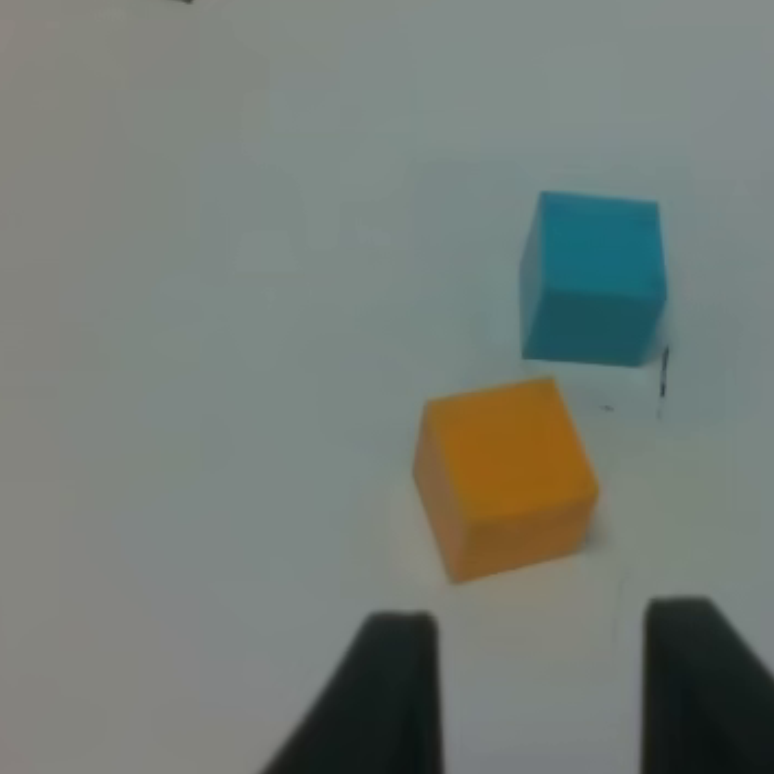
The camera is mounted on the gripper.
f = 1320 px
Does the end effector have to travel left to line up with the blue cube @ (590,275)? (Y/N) N
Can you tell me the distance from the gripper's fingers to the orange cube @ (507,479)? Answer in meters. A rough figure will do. 0.25 meters
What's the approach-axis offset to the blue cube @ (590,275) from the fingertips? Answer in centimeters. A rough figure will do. 29 centimeters
